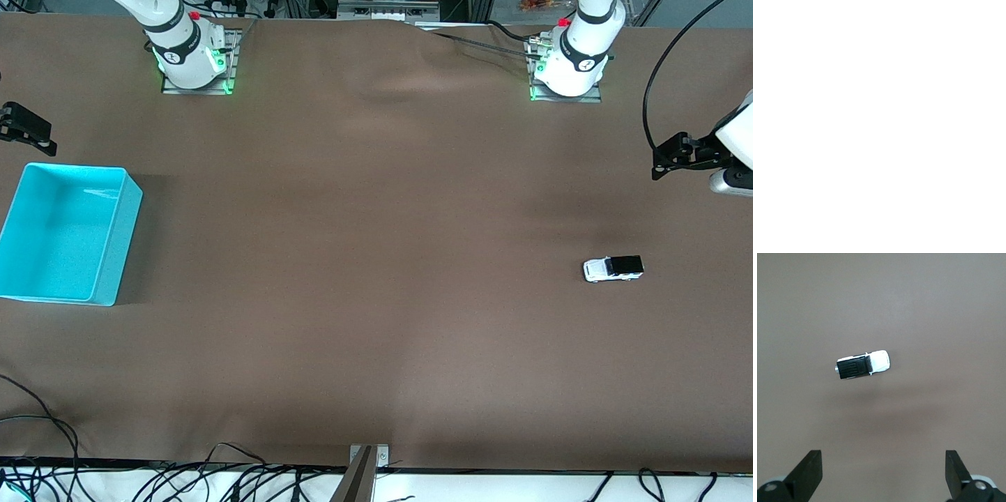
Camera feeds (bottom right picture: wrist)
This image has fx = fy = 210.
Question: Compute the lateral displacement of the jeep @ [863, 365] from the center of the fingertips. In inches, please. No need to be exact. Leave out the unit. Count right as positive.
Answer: -3

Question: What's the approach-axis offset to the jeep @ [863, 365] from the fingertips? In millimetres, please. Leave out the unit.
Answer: 341

